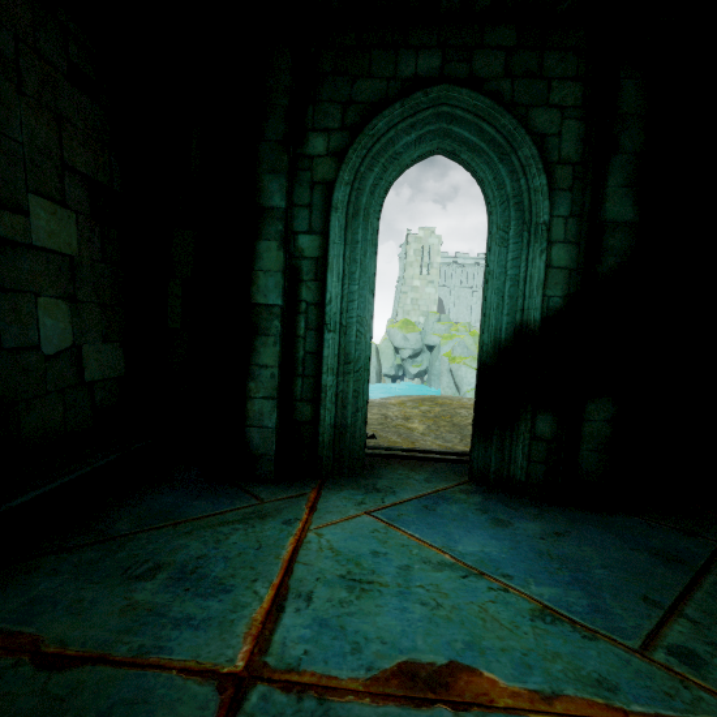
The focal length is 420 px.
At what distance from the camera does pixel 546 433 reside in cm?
463

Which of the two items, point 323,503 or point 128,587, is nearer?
point 128,587

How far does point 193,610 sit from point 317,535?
1199 millimetres

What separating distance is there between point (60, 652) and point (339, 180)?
4.42 m

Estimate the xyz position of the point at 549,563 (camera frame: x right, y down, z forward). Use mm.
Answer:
(1500, 1609, 3283)

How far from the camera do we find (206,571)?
2895 mm

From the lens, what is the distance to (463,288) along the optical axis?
7147cm

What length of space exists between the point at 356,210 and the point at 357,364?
1.76 meters

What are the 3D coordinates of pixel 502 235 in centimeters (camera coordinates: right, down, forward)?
(163, -140, 475)

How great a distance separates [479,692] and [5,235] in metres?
4.85

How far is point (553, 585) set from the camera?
2.99 metres

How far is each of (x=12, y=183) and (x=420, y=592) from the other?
4811 mm

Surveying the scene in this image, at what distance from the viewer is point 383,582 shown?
291cm

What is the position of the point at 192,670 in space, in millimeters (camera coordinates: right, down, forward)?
(-828, 1557, 2064)

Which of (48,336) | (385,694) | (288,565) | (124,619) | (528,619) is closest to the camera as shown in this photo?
(385,694)

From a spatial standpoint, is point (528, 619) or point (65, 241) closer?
point (528, 619)

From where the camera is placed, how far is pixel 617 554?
138 inches

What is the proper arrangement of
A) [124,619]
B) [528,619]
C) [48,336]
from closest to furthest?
[124,619], [528,619], [48,336]

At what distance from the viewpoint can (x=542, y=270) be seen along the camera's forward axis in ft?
14.7

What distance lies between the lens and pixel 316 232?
15.2 feet

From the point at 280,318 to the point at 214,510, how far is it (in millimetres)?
2059

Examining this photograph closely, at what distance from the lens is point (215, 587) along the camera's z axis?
273 centimetres

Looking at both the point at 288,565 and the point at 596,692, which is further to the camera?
the point at 288,565
